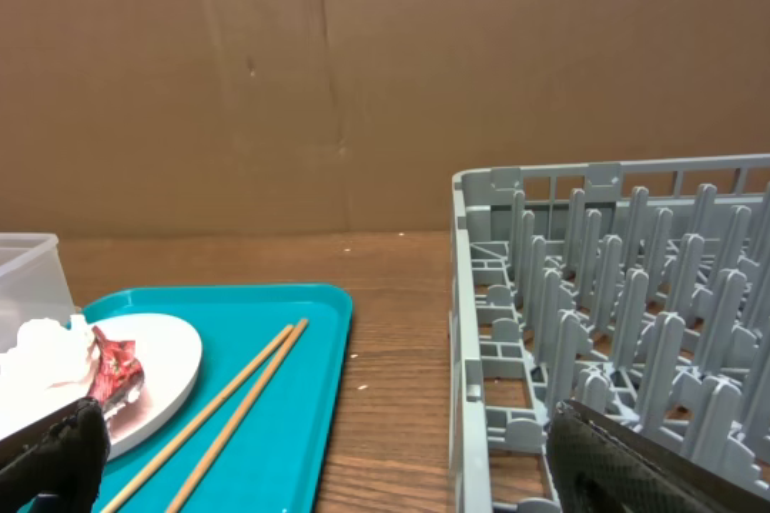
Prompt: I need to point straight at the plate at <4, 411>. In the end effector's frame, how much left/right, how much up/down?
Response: Move 26.5 centimeters left and 20.3 centimeters down.

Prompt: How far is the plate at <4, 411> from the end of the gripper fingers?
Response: The plate at <4, 411> is 39.8 centimeters away.

